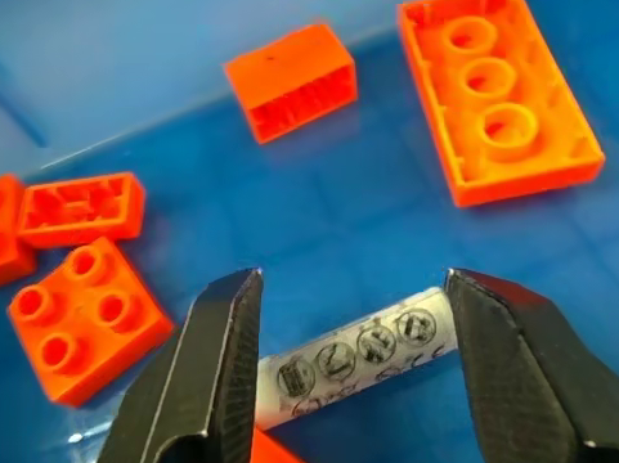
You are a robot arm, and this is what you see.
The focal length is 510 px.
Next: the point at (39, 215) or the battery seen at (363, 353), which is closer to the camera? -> The battery seen at (363, 353).
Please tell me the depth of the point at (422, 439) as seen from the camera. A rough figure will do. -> Around 11 cm.
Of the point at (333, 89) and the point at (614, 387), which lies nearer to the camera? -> The point at (614, 387).
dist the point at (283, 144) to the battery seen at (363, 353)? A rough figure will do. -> Around 7 cm.
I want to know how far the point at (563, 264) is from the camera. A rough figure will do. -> Around 13 cm.
